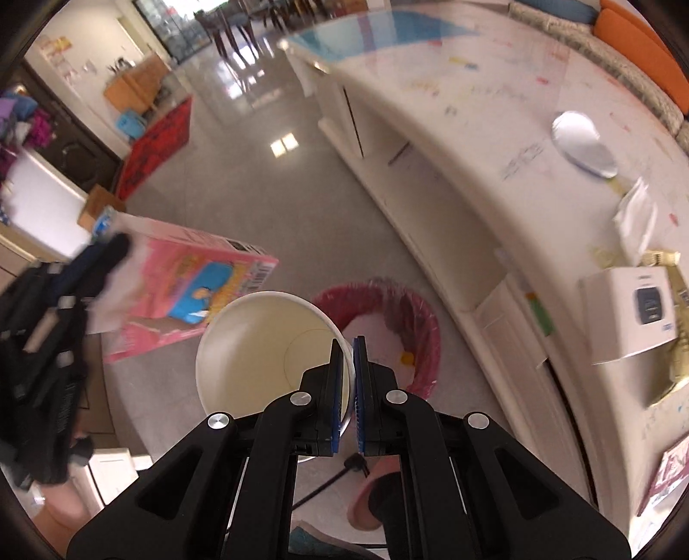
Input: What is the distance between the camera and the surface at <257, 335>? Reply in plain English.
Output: Estimated at 129 mm.
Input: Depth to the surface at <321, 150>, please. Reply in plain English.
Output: Close to 861 mm.
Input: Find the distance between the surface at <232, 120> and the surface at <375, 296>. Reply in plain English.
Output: Just about 1345 mm.
